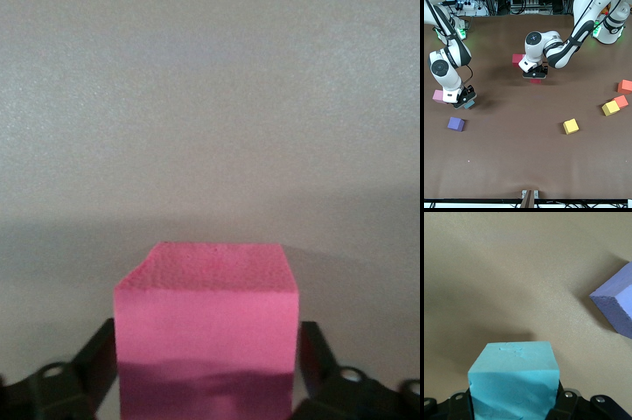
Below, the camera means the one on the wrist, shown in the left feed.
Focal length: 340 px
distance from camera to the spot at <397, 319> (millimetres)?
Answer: about 157 mm
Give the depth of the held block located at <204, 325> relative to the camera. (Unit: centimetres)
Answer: about 11.0 cm
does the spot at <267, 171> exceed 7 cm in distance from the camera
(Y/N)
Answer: Y
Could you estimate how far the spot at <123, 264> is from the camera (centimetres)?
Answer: about 17.0 cm
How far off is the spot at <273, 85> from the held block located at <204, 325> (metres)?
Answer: about 0.104 m
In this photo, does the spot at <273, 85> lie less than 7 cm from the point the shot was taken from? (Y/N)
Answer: N
